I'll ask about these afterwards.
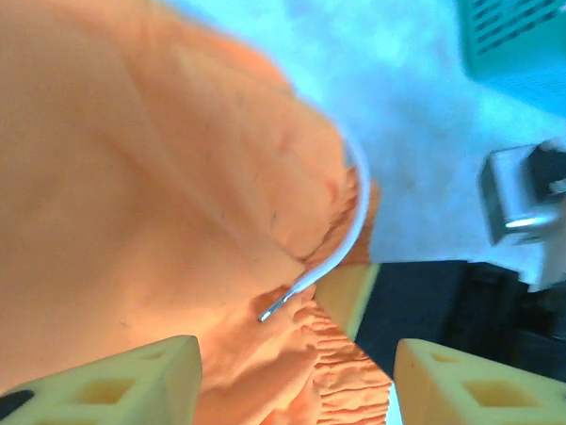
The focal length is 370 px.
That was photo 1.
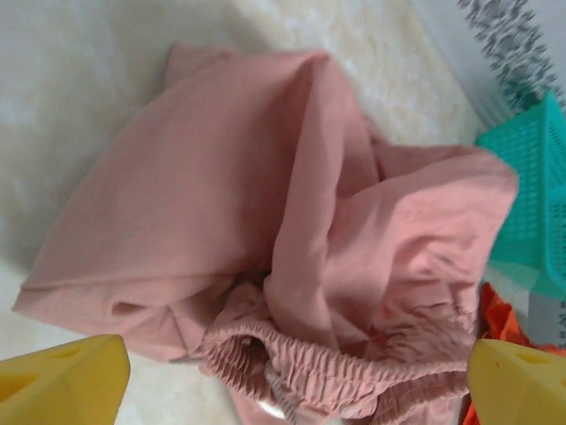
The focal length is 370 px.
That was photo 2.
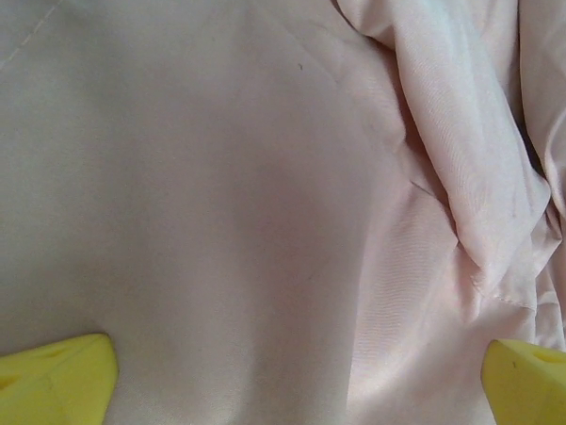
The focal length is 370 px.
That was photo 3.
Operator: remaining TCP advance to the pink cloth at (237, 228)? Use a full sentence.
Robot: In the pointing direction, the distance still to close between the jaws and the pink cloth at (237, 228) is 0.036 metres.
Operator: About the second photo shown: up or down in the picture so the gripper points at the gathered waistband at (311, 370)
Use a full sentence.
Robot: To point straight at the gathered waistband at (311, 370), the robot's hand shifts in its camera picture down.
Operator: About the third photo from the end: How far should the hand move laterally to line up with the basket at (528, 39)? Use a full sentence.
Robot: The off-center distance of the basket at (528, 39) from the gripper centerline is 0.177 metres right.
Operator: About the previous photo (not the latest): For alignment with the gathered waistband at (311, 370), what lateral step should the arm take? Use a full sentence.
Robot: To line the gripper up with the gathered waistband at (311, 370), it needs to move 0.006 metres right.
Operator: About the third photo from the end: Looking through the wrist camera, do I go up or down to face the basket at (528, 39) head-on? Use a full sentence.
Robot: The gripper, to aim squarely at the basket at (528, 39), must move in the image up.
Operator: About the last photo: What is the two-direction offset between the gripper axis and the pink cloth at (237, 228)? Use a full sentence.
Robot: You point straight at the pink cloth at (237, 228) after moving 0.020 metres left and 0.018 metres up.
